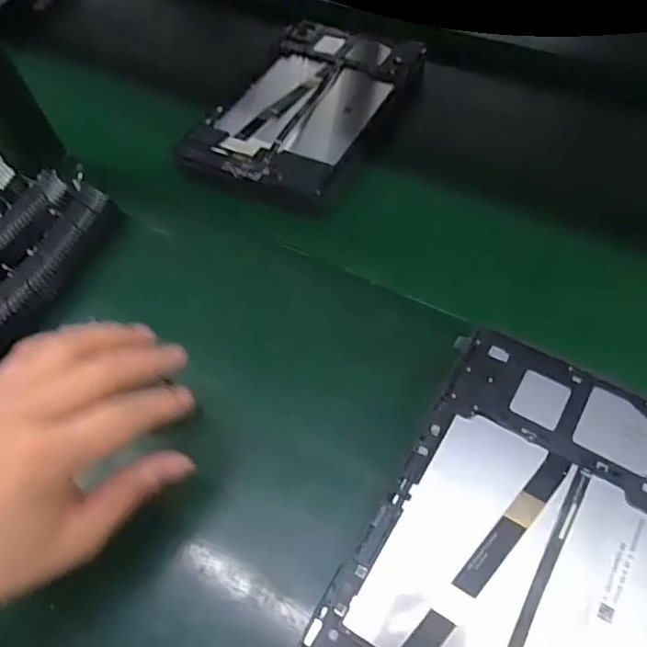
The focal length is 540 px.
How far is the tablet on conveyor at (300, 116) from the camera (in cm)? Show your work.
Edge pixels: (177, 160), (424, 45)
Physical span ≈ 26.4 cm
Span in pixels = √((424 - 177)² + (160 - 45)²) = 272 px
Depth = focal length × physical span / span in pixels = 540 × 26.4 / 272 = 52.4 cm
